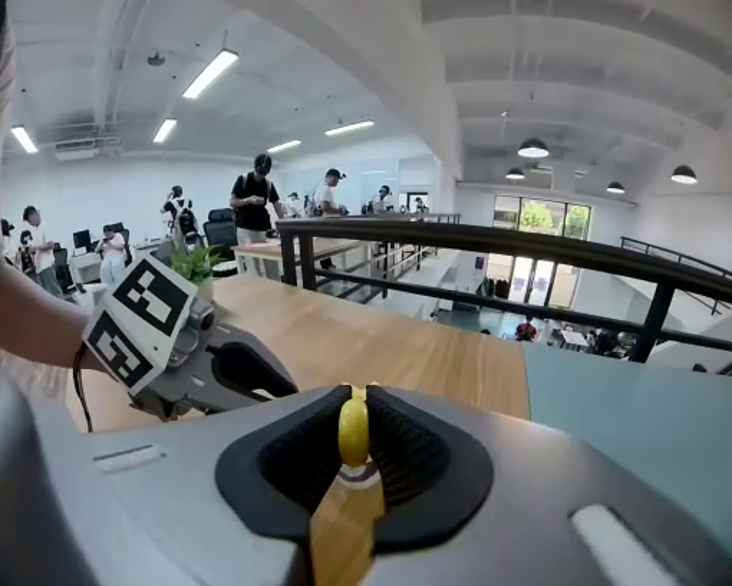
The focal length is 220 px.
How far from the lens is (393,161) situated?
17.118 ft

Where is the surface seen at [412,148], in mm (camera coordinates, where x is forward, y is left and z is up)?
(4905, -1237, 3695)

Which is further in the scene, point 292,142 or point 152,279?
point 292,142

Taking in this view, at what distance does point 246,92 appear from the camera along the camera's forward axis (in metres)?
3.190

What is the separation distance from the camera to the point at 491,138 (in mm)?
4960

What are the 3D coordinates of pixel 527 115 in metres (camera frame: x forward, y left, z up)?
(3.434, -3.746, 3.943)

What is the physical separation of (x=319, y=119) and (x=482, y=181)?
544.6cm

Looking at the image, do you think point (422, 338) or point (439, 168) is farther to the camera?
point (439, 168)

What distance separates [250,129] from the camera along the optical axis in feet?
16.663

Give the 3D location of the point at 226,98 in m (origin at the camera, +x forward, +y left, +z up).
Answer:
(3.205, 3.054, 4.242)

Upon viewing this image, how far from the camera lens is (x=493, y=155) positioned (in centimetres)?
565.6

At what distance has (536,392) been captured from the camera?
35.8 cm

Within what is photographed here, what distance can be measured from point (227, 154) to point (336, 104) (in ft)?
12.618

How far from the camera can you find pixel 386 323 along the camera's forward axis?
62.5 centimetres

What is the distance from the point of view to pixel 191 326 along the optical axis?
0.160 m

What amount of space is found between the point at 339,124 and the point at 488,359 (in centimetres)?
692.8

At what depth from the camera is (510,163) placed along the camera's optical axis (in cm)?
550.7

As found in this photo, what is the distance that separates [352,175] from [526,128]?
4.903m

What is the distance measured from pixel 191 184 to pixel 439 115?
21.839 feet

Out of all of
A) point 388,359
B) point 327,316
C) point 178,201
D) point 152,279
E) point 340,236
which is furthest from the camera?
point 178,201

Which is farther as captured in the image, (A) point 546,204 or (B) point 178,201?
(A) point 546,204

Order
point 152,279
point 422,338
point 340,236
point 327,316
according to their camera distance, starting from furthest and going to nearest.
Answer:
point 340,236, point 327,316, point 422,338, point 152,279

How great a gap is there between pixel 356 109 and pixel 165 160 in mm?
5355
